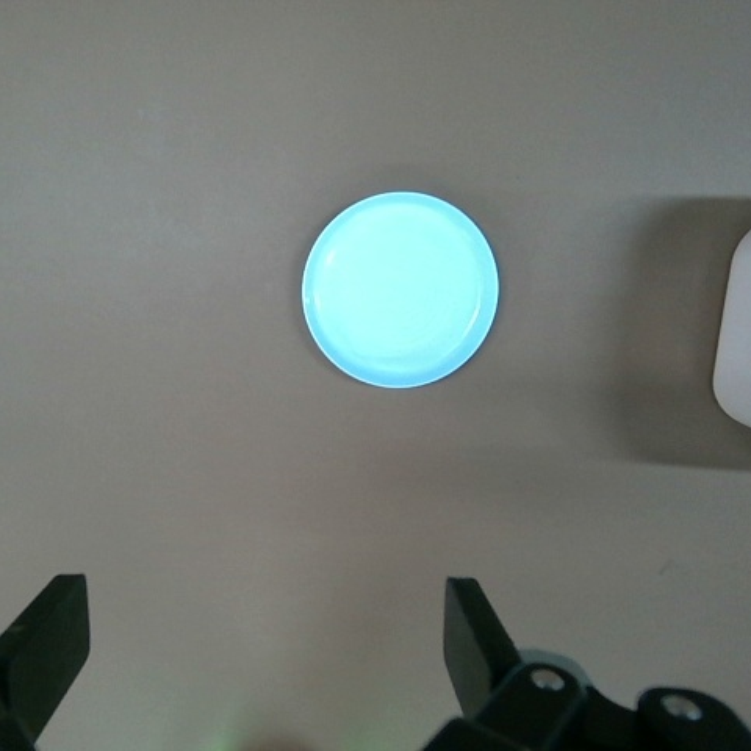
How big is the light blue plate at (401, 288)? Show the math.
True size ≈ 18.7 cm
Edge pixels: (302, 290), (498, 290)
Apparent size = 498 - 302 = 196 px
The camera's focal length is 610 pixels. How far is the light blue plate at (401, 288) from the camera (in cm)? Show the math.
Distance = focal length * true size / apparent size = 610 * 18.7 / 196 = 58.2 cm
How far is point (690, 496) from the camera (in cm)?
60.6
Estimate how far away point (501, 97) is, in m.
0.564
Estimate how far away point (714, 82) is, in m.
0.547
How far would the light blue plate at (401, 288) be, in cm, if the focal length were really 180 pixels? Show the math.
Distance = focal length * true size / apparent size = 180 * 18.7 / 196 = 17.2 cm
